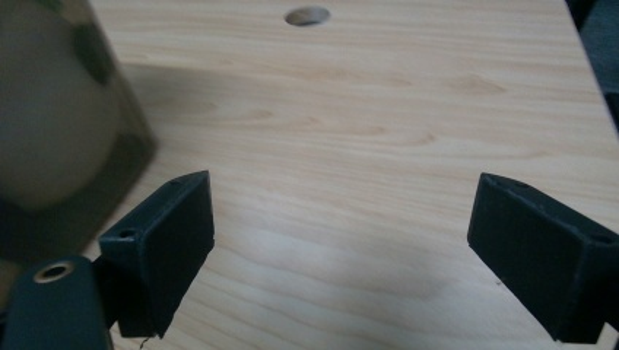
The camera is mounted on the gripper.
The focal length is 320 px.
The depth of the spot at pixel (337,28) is 31.9 centimeters.
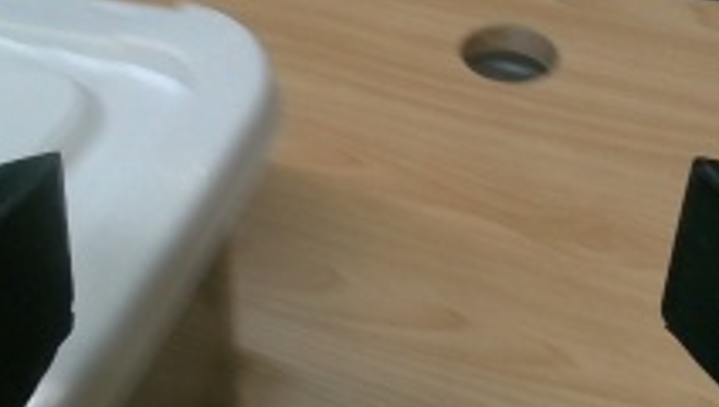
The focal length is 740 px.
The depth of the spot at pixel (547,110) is 35.6 centimeters.
